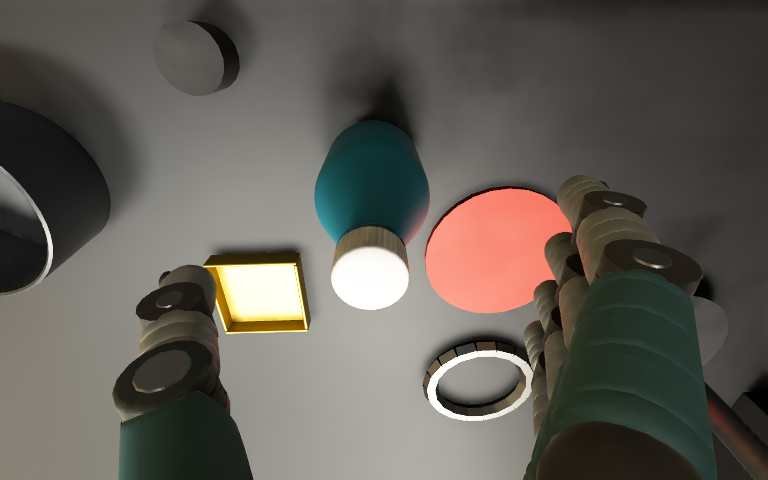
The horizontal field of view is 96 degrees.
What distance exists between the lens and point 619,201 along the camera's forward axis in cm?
10.0

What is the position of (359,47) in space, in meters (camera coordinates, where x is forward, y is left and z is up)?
(0.216, 0.015, 0.119)

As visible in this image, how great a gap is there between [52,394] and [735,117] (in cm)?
65.6

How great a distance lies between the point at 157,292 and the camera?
0.121 meters

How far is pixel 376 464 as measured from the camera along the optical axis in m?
0.446

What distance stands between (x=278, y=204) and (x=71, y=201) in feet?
0.418

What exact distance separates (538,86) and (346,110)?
0.127 metres

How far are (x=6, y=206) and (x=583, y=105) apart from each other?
16.58 inches

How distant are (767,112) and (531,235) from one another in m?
0.173

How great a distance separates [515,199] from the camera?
10.31 inches

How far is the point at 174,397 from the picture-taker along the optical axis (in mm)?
84

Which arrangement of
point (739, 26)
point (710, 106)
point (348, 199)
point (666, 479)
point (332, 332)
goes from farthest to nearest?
point (332, 332) → point (710, 106) → point (739, 26) → point (348, 199) → point (666, 479)

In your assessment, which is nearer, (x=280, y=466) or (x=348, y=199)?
(x=348, y=199)

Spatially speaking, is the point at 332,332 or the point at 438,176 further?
the point at 332,332

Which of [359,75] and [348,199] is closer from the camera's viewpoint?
[348,199]

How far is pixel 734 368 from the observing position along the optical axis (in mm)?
369

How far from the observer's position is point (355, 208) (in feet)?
0.504

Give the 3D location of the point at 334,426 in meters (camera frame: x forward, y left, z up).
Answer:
(0.405, 0.058, -0.217)

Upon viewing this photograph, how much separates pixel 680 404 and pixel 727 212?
0.333m

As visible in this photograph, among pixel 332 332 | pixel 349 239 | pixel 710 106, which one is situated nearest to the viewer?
pixel 349 239

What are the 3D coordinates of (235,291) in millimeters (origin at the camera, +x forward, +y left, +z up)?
(303, 129, -45)

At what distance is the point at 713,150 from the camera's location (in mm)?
252

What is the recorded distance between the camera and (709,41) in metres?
0.218
